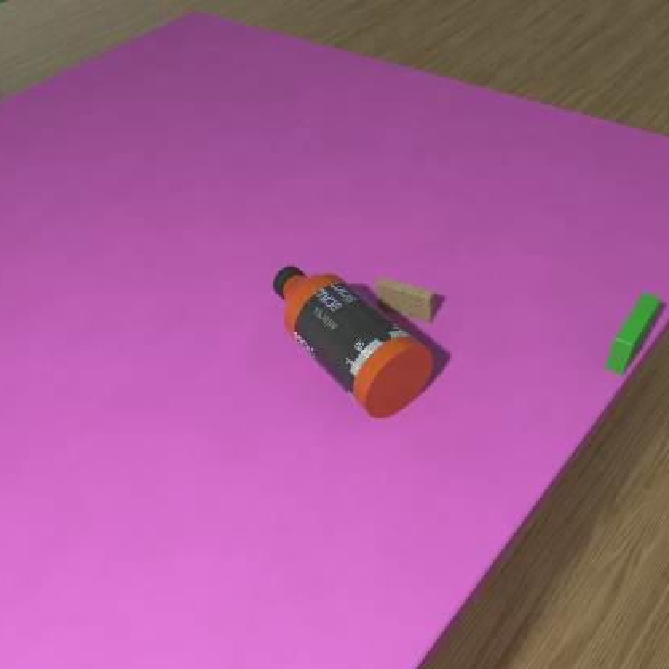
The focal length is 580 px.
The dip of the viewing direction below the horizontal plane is 46°.
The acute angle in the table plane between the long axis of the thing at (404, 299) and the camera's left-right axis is 31°.
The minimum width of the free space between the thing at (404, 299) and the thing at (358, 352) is 2.4 cm.
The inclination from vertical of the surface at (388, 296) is 1°.
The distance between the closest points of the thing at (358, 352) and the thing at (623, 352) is 13.8 cm.
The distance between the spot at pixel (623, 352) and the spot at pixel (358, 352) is 20.4 cm.
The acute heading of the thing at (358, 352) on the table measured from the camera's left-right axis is 55°.
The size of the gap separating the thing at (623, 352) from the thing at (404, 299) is 15.0 cm.
